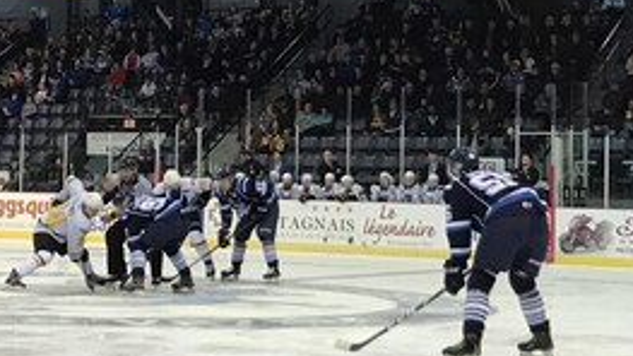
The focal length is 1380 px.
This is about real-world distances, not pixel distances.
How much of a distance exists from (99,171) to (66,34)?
8.62m

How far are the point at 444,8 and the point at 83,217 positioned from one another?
1776 cm

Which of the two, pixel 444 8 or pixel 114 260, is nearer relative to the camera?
pixel 114 260

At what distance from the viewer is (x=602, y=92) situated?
80.9 ft

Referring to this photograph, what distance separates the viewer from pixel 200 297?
1320cm

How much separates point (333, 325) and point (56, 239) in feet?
13.3

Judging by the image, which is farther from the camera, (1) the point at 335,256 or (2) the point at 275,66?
(2) the point at 275,66

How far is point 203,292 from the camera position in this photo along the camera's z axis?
13826mm

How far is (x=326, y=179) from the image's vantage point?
2196cm

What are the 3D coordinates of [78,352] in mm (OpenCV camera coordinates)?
(-1439, 1058, 8294)

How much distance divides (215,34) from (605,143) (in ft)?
38.4

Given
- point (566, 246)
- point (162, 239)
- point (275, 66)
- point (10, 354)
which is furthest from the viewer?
point (275, 66)

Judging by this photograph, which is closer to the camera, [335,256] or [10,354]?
[10,354]

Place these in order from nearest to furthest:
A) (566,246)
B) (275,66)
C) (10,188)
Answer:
1. (566,246)
2. (10,188)
3. (275,66)

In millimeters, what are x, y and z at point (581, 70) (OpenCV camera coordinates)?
(4608, -1880, 24866)

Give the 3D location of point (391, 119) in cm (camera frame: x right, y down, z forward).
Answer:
(128, -102, 2421)

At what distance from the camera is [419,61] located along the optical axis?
25.9 m

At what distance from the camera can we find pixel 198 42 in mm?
29190

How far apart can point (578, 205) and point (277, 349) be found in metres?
12.0

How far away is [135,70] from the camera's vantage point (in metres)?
28.3

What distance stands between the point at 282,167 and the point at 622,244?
586 centimetres

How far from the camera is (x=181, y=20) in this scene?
29.5 m

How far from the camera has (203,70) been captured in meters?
28.3
